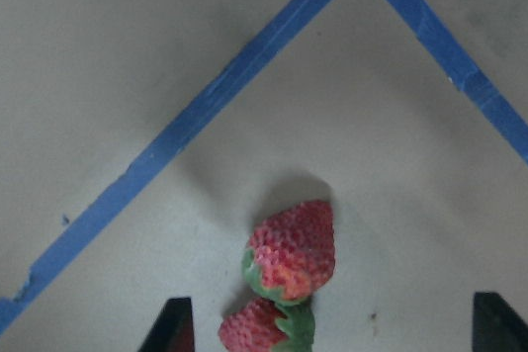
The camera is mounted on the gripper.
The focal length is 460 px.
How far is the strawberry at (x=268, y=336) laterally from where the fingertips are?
2.2cm to the left, roughly.
